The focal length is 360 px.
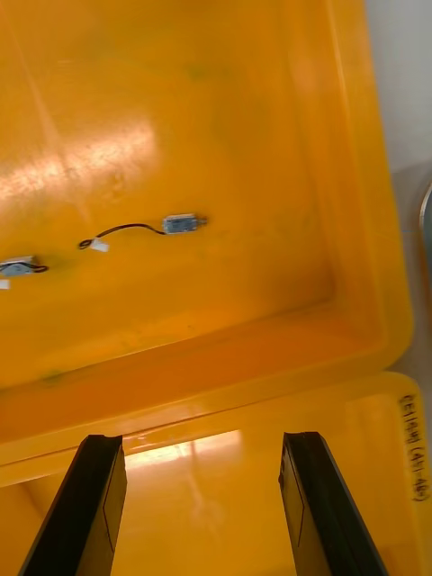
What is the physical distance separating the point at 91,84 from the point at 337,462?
0.341 m

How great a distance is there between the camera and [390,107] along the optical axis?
21.8 centimetres

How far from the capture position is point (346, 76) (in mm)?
152

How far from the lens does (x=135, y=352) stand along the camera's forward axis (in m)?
0.270

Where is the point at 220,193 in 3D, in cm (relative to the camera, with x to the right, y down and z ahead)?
(0.8, -5.7, 23.3)

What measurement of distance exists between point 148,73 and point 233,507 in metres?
0.351

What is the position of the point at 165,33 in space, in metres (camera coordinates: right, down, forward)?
(-0.025, -0.144, 0.205)

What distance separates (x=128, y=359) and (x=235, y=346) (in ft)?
0.278

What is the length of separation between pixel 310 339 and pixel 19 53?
0.810ft

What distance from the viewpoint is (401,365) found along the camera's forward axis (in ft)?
0.873

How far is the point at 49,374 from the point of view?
0.276 m

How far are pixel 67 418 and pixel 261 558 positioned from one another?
0.840ft

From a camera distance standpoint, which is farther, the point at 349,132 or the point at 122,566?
the point at 122,566

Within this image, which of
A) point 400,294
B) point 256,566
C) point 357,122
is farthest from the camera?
point 256,566

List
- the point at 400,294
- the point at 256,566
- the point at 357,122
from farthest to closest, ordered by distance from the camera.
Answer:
the point at 256,566, the point at 400,294, the point at 357,122

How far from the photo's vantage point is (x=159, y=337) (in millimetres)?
265

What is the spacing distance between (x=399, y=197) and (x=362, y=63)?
0.362 feet

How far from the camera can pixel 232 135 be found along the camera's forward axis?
0.222 metres

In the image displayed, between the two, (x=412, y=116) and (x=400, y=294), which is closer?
(x=400, y=294)

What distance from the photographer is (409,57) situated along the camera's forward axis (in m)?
0.209

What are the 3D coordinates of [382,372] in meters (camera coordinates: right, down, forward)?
(0.098, 0.052, 0.198)

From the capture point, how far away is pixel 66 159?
0.744 feet

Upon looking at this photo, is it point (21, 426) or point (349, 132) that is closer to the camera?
point (349, 132)
